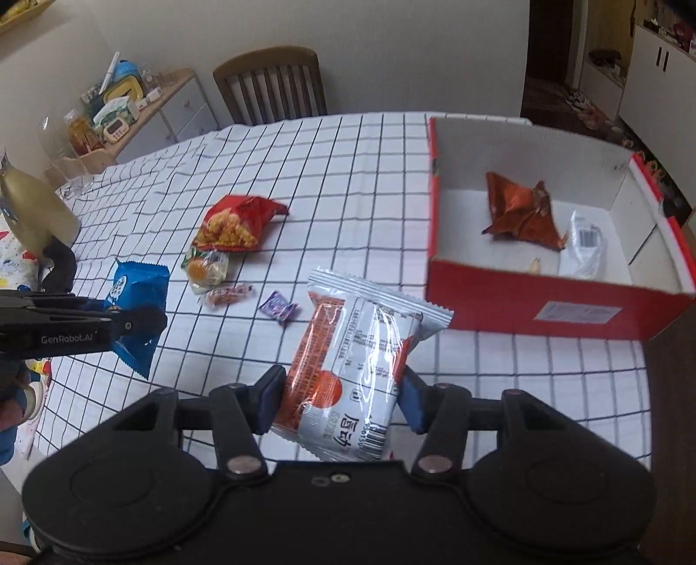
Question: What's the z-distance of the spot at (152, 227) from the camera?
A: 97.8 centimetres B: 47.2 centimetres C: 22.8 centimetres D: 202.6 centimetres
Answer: B

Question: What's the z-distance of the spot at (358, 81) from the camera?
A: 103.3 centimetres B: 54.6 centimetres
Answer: A

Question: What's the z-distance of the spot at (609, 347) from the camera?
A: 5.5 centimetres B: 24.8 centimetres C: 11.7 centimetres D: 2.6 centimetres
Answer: B

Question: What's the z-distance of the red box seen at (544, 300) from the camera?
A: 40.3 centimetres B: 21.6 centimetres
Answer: B

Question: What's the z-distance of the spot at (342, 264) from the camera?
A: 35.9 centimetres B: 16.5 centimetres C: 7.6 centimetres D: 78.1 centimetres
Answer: A

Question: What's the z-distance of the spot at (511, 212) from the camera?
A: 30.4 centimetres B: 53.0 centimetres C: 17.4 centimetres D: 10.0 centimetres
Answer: A

